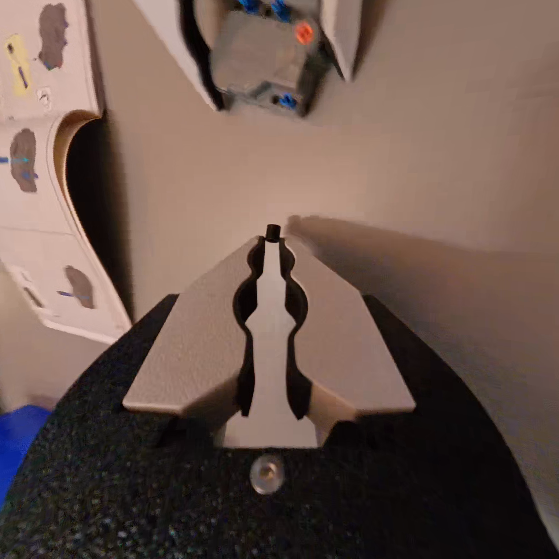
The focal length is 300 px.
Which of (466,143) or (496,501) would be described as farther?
(466,143)

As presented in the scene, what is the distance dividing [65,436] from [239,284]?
59mm

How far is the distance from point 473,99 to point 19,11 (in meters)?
0.29

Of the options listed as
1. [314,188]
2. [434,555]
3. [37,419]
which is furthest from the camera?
[37,419]

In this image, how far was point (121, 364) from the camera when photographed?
0.07 metres

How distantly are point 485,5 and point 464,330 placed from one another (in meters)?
0.13

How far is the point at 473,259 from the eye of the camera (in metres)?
0.14

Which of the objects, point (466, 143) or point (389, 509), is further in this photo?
point (466, 143)

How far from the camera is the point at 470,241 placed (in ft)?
0.44

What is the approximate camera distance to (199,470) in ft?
0.17

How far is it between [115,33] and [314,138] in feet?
0.48

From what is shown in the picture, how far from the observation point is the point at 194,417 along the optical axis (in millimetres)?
64

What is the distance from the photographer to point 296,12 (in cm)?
12.3

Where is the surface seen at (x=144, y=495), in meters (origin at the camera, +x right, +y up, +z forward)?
(-0.022, -0.034, 0.048)

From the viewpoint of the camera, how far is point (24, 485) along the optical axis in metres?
0.05

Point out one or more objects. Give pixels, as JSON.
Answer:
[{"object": "small black pin", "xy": [272, 233]}]

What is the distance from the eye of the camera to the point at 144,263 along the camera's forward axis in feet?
0.70

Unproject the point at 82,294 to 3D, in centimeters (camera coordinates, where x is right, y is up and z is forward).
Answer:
(-15.8, -1.1, 23.0)
